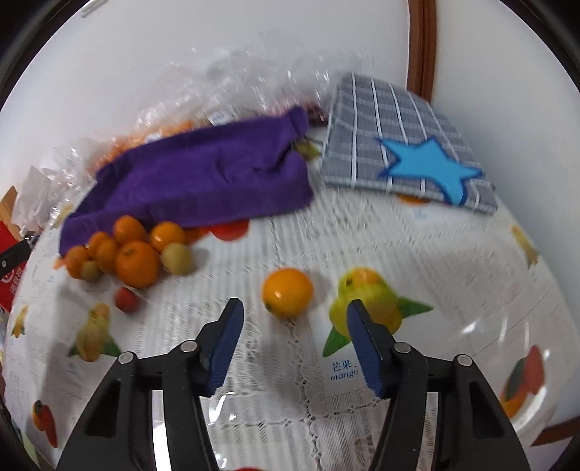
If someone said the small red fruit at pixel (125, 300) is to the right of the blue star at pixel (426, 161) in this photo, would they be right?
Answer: No.
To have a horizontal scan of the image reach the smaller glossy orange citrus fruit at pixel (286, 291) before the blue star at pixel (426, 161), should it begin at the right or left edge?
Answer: Left.
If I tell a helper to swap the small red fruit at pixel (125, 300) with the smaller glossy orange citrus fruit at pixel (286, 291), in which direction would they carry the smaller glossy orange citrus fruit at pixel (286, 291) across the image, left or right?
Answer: Left.
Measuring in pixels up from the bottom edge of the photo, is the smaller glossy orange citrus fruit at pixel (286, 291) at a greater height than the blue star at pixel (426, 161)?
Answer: No.
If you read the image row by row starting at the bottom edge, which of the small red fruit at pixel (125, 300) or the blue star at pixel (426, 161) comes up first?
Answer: The small red fruit.
